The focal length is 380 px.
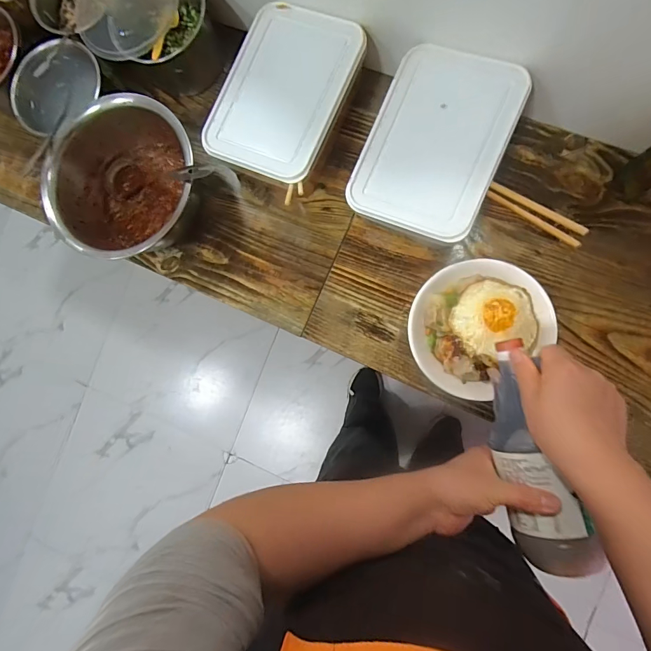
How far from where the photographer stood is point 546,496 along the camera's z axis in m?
0.333

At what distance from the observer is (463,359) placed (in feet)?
1.506

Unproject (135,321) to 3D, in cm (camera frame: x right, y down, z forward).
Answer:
(-62.0, -1.4, 125.3)

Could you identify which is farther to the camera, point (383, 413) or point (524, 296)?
point (383, 413)

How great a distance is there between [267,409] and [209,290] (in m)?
0.734

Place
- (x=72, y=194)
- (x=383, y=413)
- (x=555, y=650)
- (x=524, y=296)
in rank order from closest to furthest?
(x=555, y=650) < (x=524, y=296) < (x=72, y=194) < (x=383, y=413)

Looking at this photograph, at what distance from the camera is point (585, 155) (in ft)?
1.621

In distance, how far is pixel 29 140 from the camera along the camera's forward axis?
619 mm

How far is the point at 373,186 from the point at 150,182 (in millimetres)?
340

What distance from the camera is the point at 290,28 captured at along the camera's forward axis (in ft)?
1.579

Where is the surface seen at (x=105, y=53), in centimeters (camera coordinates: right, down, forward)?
(-29.1, -35.9, 50.6)

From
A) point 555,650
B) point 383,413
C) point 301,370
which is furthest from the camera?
point 301,370

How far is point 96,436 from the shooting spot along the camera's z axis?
49.47 inches

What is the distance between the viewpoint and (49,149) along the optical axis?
52.0 cm

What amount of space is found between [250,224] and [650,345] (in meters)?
0.543

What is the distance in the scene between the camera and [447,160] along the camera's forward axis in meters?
0.443

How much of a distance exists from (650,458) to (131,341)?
4.284 ft

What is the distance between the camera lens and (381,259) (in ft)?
1.707

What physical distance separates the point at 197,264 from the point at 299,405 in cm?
68.8

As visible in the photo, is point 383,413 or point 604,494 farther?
point 383,413

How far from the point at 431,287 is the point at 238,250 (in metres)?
0.279

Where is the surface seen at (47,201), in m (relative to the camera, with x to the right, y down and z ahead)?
(-0.372, -0.166, 0.513)
